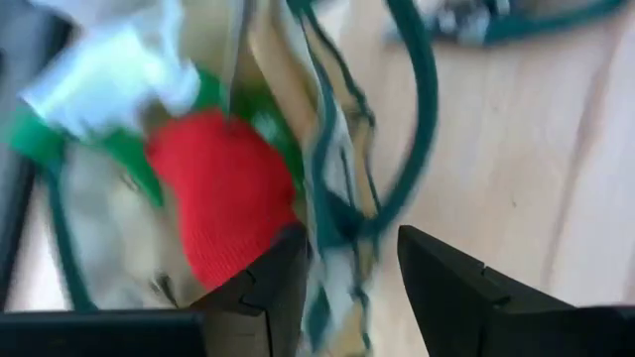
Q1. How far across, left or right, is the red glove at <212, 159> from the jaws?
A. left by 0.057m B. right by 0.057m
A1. A.

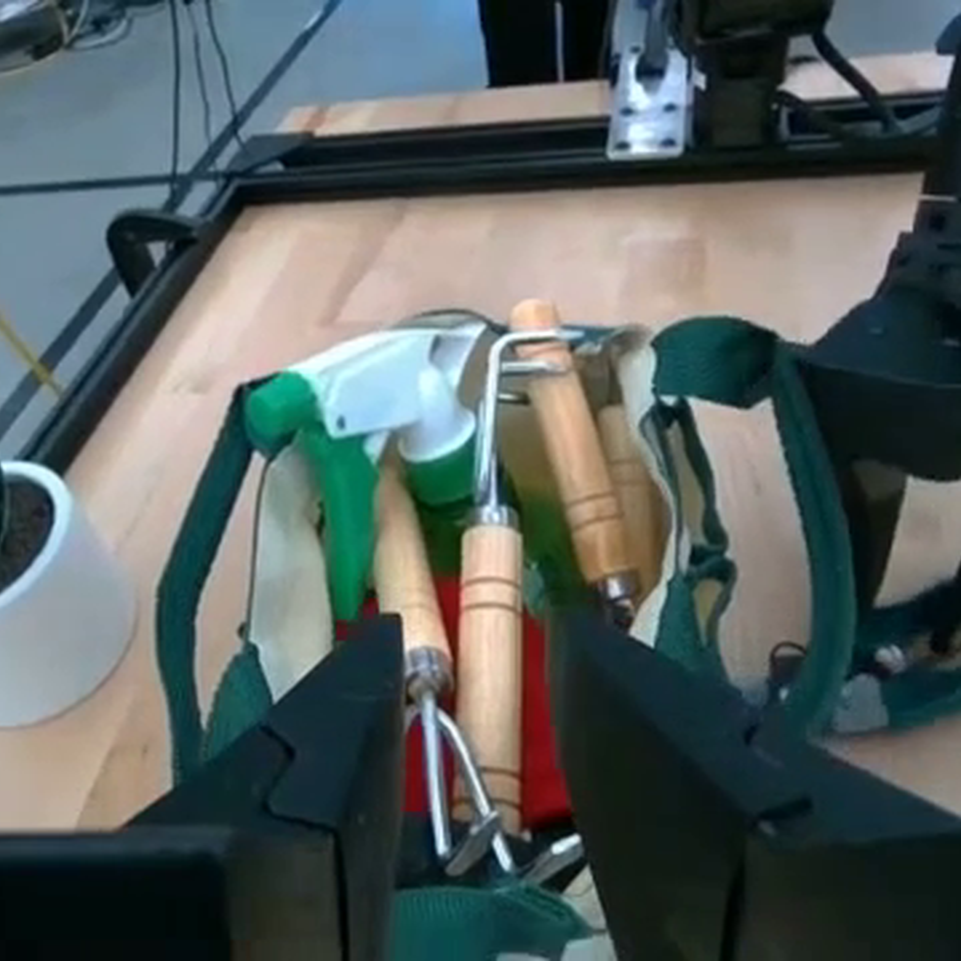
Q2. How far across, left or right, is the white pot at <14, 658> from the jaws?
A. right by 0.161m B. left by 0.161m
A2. B.

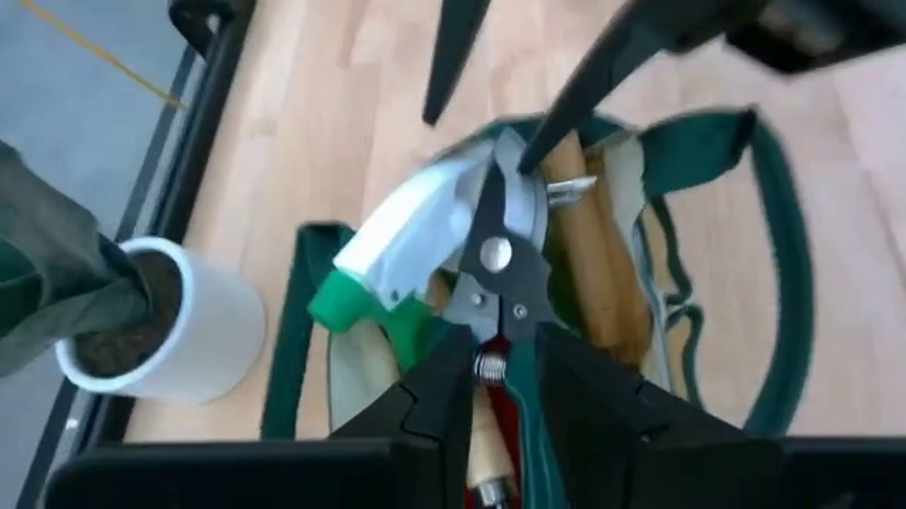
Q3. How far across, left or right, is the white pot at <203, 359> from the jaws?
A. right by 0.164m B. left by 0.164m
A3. B.

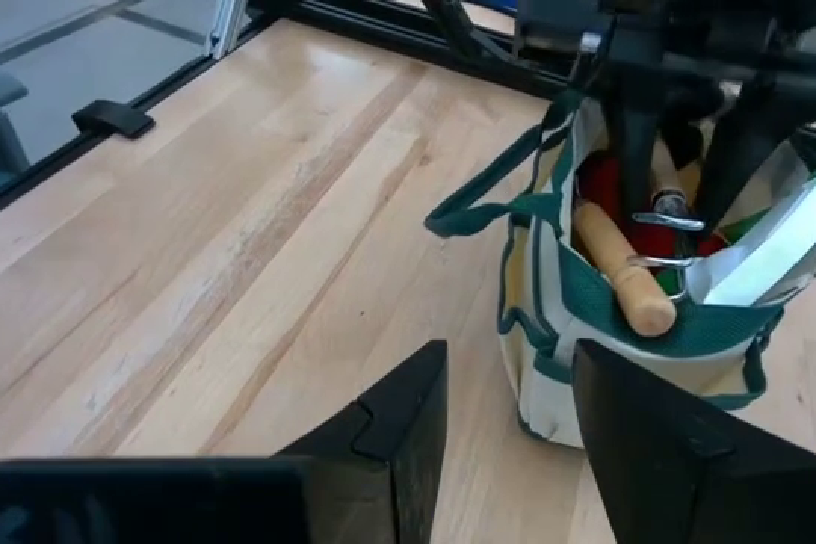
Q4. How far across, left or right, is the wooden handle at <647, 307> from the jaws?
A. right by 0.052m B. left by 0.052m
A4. A.

